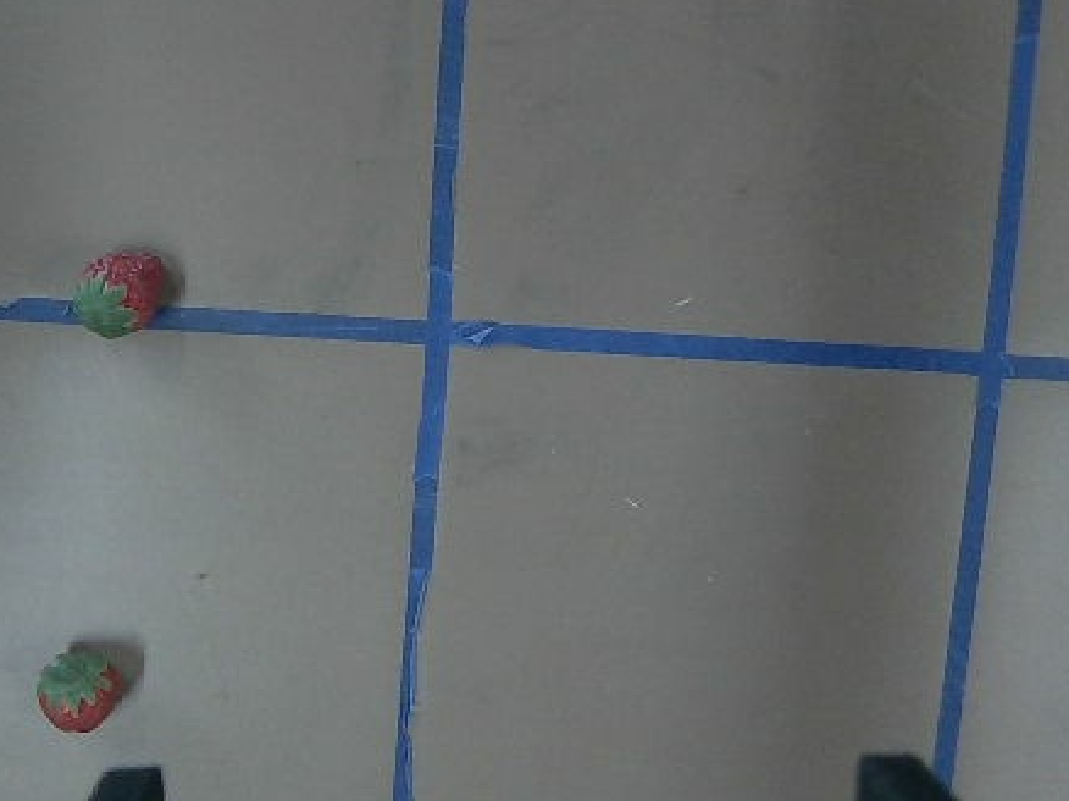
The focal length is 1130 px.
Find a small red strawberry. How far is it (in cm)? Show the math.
Pixel: (118, 284)
Opposite edges: (107, 338), (129, 250)
Size in pixels = sqrt((129 - 107)^2 + (338 - 250)^2) = 91 px
Real size ≈ 3.6 cm
Depth = focal length * real size / size in pixels = 1130 * 3.6 / 91 = 44.7 cm
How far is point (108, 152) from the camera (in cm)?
46.0
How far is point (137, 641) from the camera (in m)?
0.48
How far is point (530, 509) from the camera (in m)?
0.48
